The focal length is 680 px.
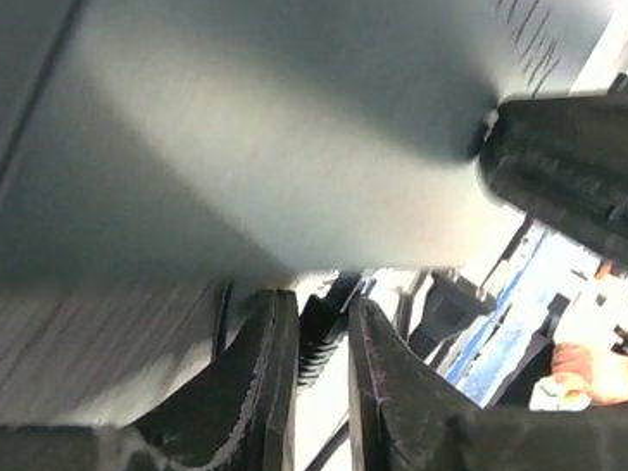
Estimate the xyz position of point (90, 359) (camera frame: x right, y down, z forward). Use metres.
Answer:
(-0.034, 0.019, 0.104)

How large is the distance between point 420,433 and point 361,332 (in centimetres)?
4.1

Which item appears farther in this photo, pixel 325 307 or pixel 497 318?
pixel 497 318

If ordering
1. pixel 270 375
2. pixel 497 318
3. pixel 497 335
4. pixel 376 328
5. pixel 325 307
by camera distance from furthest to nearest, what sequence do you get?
pixel 497 335 → pixel 497 318 → pixel 325 307 → pixel 376 328 → pixel 270 375

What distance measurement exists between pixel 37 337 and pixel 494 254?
30.9 cm

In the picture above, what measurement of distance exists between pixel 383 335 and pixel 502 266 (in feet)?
1.06

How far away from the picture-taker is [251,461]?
7.0cm

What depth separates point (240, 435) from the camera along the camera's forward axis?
2.88 inches

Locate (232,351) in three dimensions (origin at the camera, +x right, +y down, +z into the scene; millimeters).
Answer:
(-13, 18, 106)

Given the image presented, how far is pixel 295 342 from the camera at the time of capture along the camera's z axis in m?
0.12

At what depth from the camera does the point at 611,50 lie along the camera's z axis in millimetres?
346

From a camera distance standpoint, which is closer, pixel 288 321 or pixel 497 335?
pixel 288 321

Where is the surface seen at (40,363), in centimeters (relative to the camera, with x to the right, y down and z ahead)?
(-3.7, 1.8, 9.4)

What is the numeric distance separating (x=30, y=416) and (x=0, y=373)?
13 mm

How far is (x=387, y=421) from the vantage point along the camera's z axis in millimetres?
78

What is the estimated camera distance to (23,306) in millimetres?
85

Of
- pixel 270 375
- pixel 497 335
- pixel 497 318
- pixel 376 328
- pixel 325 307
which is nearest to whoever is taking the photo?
pixel 270 375

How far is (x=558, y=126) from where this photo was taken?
0.11 m

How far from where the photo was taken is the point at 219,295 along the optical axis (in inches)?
5.02

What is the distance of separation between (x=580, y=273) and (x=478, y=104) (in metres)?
0.97

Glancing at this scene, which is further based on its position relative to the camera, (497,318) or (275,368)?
(497,318)

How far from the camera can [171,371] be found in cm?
12.8

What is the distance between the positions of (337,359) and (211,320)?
0.09 metres
